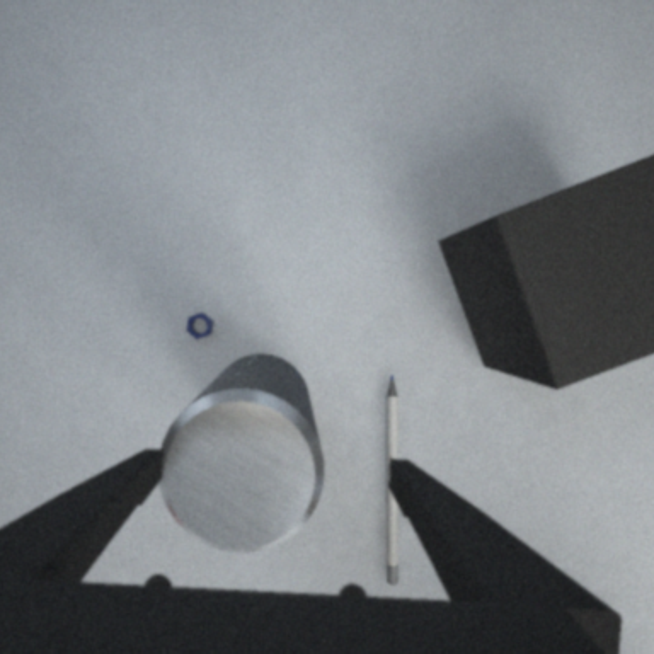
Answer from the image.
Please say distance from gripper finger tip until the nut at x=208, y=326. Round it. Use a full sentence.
The distance separating the nut at x=208, y=326 from the fingertips is 13 centimeters.

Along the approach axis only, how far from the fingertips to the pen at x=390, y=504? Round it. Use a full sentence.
Counting only the direction the gripper points, the pen at x=390, y=504 is ahead of the jaw tips by 12 centimeters.

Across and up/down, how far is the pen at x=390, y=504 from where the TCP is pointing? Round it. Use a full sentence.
For the TCP to aim directly at the pen at x=390, y=504, the required in-plane correction is 7 centimeters right and 7 centimeters down.

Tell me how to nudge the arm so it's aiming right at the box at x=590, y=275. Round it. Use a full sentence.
The lateral and vertical move bringing the gripper in line with the box at x=590, y=275 is 15 centimeters right and 8 centimeters up.

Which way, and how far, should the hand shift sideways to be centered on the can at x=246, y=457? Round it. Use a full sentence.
The lateral move that lines the hand up with the can at x=246, y=457 is 1 centimeter left.

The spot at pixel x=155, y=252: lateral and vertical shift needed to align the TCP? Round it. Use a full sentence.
To center the spot at pixel x=155, y=252 on the tool axis, the gripper moves 9 centimeters left and 10 centimeters up.

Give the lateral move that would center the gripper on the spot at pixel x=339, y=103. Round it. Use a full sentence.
I need to move sideways to line up with the spot at pixel x=339, y=103, and the move is 4 centimeters right.

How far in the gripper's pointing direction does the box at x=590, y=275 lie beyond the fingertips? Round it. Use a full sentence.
In the gripper's forward direction, the gap from the tips to the box at x=590, y=275 measures 5 centimeters.

